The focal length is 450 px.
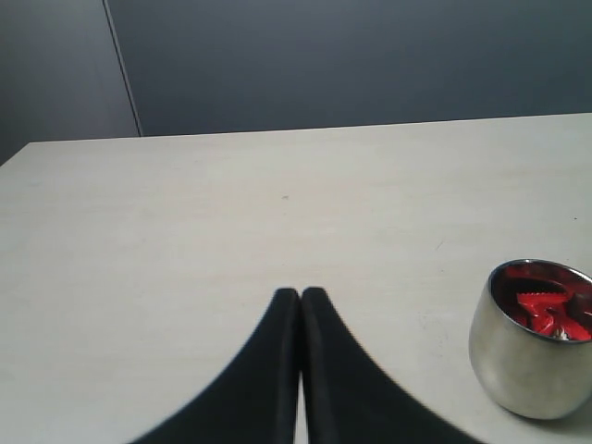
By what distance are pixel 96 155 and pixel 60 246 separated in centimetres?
22.9

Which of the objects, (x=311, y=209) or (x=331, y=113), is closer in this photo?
(x=311, y=209)

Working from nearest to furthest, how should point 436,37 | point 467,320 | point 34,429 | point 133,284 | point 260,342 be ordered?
point 260,342
point 34,429
point 467,320
point 133,284
point 436,37

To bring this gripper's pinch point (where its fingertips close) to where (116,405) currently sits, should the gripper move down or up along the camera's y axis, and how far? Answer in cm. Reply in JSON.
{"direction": "down", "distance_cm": 11.1}

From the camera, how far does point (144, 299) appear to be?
0.413 m

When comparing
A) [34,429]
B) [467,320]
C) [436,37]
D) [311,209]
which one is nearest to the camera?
[34,429]

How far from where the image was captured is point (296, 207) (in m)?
0.531

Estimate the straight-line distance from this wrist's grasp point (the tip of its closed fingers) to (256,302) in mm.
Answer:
288

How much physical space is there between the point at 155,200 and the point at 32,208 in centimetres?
14.9

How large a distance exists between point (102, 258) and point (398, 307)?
11.72 inches

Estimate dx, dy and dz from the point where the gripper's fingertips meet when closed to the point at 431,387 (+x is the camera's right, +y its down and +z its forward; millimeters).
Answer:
(93, 97, 199)

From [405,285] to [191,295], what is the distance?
0.192 m

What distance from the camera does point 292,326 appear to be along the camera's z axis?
9.5cm

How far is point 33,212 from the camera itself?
55.3cm

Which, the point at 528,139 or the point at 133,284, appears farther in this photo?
the point at 528,139

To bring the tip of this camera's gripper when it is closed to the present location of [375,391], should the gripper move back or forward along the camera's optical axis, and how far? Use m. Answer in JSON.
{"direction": "back", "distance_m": 0.048}

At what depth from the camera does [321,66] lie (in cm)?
92.7

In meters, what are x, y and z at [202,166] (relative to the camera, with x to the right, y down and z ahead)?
(-0.129, -0.050, 0.635)

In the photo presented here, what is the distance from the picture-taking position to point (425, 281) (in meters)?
0.411

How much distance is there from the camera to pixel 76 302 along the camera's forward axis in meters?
0.416

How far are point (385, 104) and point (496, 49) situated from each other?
23.5 cm

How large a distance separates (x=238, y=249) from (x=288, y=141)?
264mm

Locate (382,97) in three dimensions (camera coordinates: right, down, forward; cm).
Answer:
(18.7, -22.1, 97.0)

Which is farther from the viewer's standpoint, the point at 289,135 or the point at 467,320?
the point at 289,135

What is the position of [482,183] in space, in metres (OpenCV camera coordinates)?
(0.228, -0.022, 0.556)

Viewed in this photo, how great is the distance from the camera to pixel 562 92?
94.9 cm

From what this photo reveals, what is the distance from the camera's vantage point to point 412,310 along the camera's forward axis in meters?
0.382
